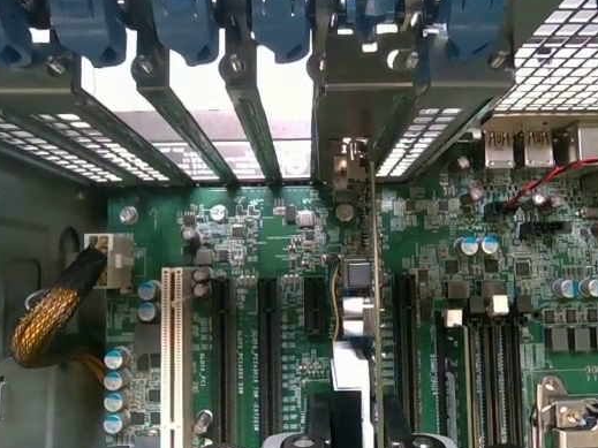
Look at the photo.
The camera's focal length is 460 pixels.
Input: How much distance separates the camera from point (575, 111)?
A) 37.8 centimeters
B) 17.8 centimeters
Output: B) 17.8 centimeters
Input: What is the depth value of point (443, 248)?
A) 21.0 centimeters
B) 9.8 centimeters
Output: A) 21.0 centimeters
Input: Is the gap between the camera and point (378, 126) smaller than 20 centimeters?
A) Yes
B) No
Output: A) Yes
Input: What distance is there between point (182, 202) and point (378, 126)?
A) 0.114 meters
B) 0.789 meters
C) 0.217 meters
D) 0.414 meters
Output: A) 0.114 meters
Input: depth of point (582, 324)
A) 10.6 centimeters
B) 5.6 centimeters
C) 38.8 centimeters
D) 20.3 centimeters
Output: D) 20.3 centimeters
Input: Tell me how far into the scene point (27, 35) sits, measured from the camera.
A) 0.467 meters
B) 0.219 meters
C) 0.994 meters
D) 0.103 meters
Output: D) 0.103 meters
